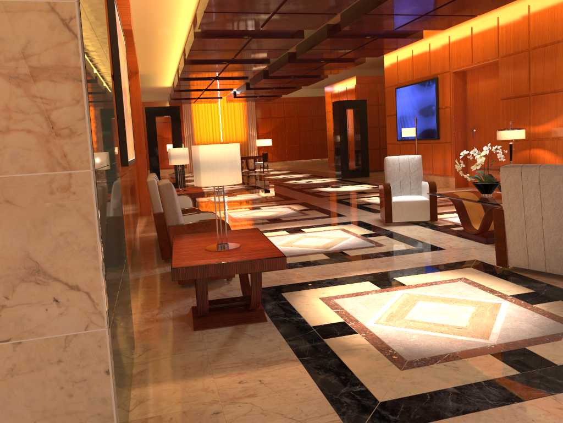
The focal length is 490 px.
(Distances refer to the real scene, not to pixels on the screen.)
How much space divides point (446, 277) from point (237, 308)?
6.24 feet

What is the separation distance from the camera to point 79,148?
5.78ft

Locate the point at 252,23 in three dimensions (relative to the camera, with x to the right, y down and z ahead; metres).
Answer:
(-0.50, -2.83, 8.20)

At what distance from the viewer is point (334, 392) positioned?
2.43 meters

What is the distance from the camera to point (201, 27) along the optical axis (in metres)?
8.27

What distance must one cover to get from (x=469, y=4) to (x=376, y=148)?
34.0ft

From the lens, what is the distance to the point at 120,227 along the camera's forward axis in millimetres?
2734

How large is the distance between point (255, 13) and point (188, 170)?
18706mm

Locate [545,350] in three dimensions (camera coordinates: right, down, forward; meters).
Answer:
(1.50, 0.90, 2.78)

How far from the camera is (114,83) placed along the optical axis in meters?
4.07

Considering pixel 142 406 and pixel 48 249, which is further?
pixel 142 406

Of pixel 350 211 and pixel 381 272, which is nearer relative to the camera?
pixel 381 272

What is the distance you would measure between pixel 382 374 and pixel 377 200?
294 inches

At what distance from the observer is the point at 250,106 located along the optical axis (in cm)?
2621

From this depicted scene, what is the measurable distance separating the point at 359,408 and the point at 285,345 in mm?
844

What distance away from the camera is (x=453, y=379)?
250 centimetres

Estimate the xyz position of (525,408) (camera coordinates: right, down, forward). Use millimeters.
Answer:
(1105, 979, 2203)

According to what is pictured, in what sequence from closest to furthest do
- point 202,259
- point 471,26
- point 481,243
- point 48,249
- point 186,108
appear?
point 48,249 < point 202,259 < point 481,243 < point 471,26 < point 186,108

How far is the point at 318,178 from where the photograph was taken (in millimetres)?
16417

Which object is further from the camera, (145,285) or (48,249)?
(145,285)

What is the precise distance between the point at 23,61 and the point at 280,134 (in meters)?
25.4

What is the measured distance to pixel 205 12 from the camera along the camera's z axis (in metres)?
7.40

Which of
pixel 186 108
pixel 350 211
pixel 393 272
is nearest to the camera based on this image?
pixel 393 272
